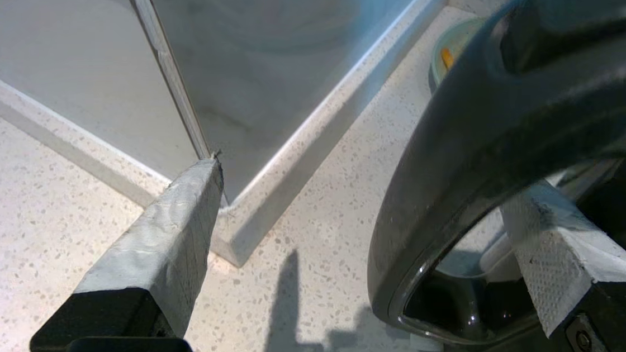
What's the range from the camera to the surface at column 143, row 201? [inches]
About 10.9 inches
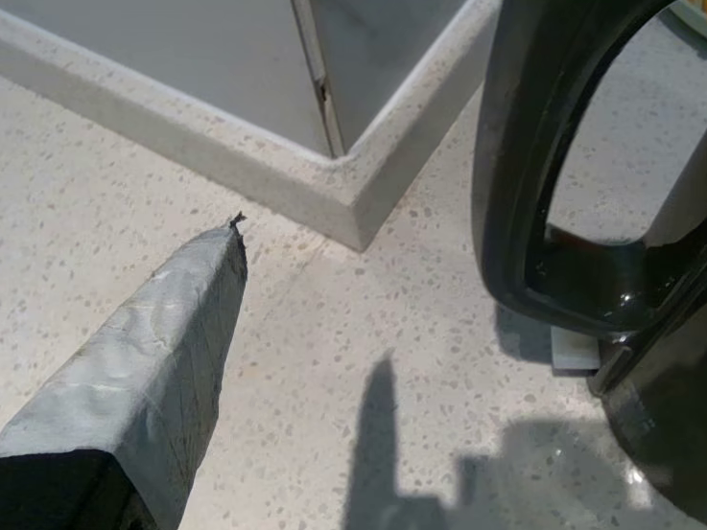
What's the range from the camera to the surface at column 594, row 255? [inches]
About 6.9 inches
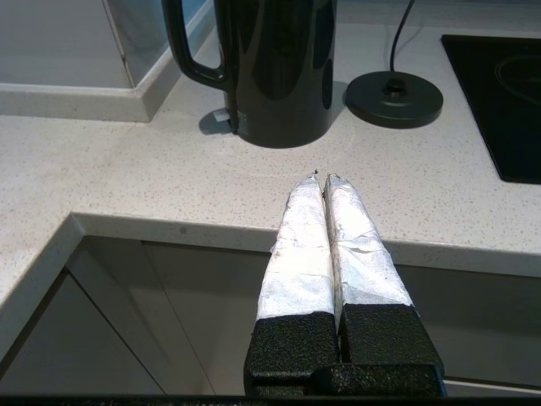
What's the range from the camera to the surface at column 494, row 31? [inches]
About 27.1 inches
